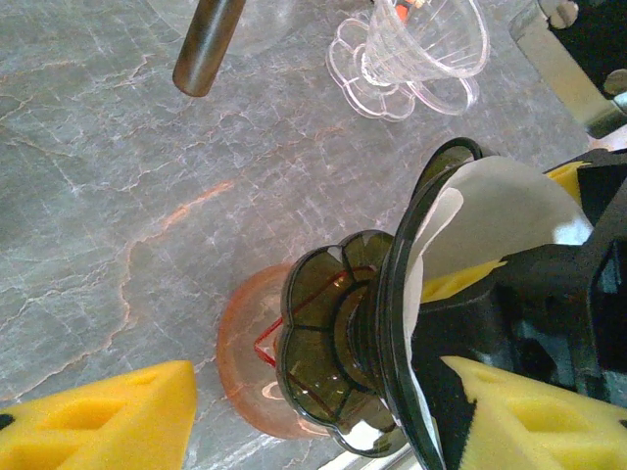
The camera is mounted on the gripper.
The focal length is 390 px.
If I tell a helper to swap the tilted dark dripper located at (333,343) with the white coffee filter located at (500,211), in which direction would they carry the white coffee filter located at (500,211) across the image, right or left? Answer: Left.
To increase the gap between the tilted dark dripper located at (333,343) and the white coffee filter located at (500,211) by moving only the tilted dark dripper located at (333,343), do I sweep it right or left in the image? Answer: Left.
